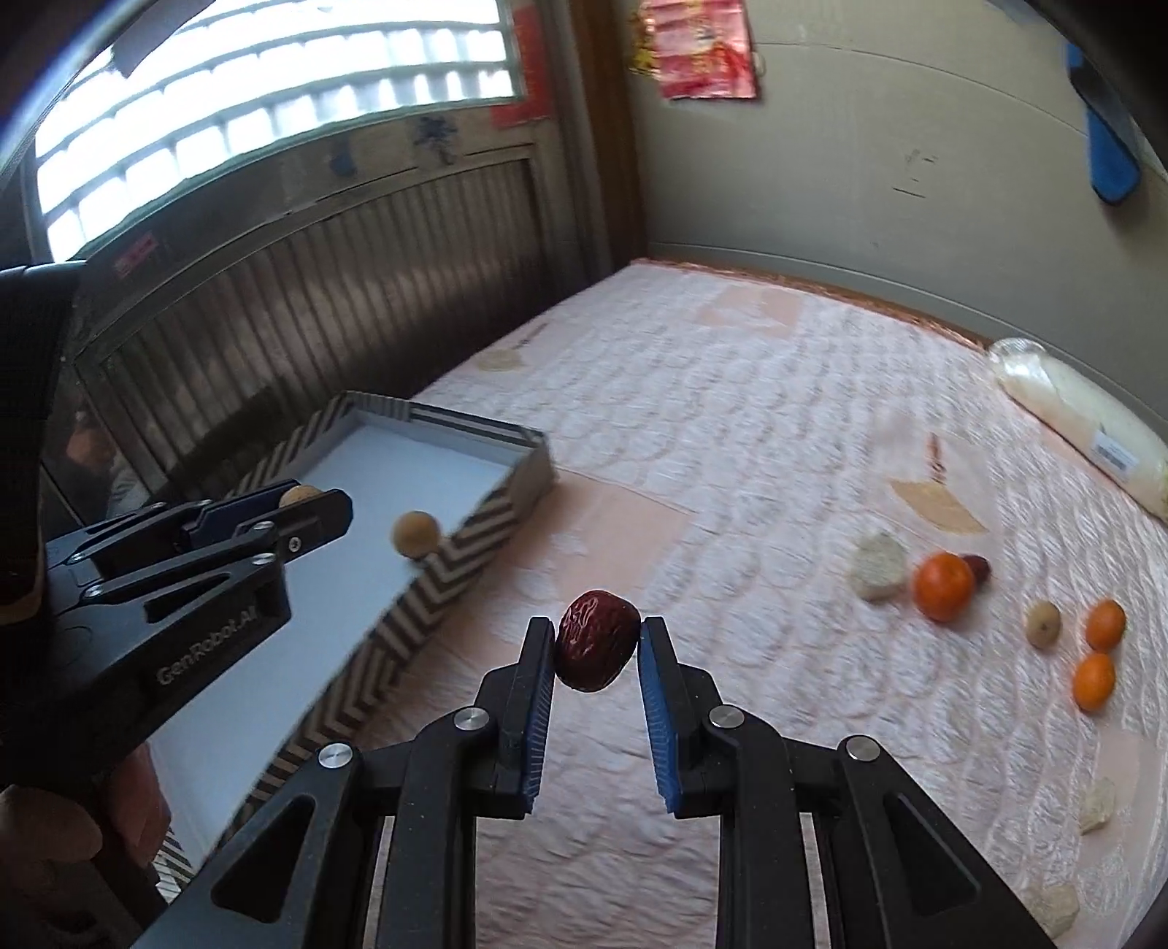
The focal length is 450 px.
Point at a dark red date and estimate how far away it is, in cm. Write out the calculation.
Pixel: (597, 639)
Edges: (573, 688), (616, 595)
Apparent size = sqrt((616 - 573)^2 + (688 - 595)^2) = 102 px
Real size ≈ 2.7 cm
Depth = focal length * real size / apparent size = 450 * 2.7 / 102 = 11.9 cm
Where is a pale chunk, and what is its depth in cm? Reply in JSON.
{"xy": [880, 565], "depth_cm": 18.7}
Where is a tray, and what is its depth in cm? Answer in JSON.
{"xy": [439, 576], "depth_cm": 20.6}
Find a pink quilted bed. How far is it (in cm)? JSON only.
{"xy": [731, 408], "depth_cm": 30.9}
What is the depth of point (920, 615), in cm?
18.0
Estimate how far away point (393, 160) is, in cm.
34.1
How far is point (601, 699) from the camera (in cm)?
18.2
